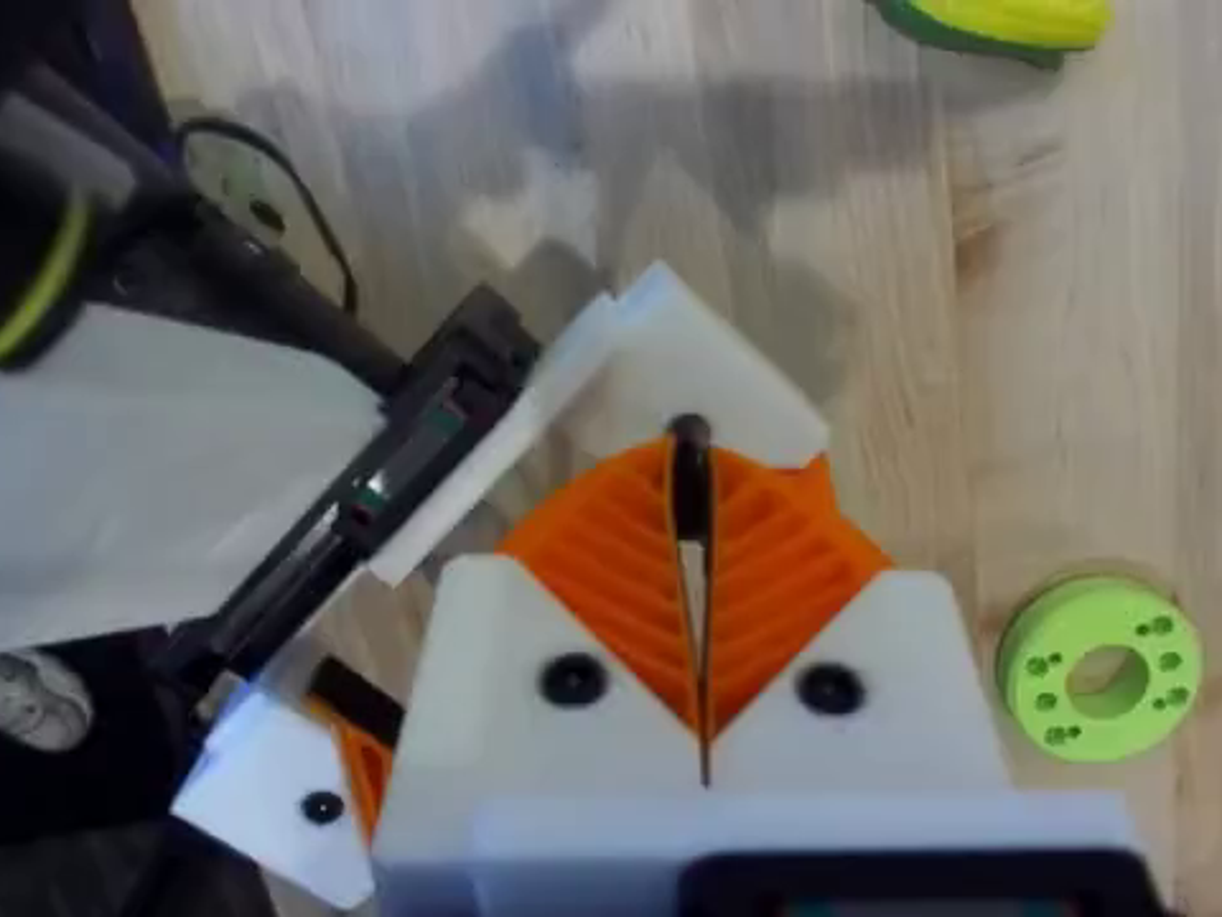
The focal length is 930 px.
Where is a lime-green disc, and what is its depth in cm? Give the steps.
Pixel: (1098, 612)
Edge pixels: (996, 668), (1200, 668)
Size in pixels = 1200 − 996 = 204 px
Physical size ≈ 9.0 cm
Depth = focal length × physical size / size in pixels = 930 × 9.0 / 204 = 41.0 cm
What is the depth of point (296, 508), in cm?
18.0
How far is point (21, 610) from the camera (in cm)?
13.9
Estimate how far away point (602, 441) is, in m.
0.203
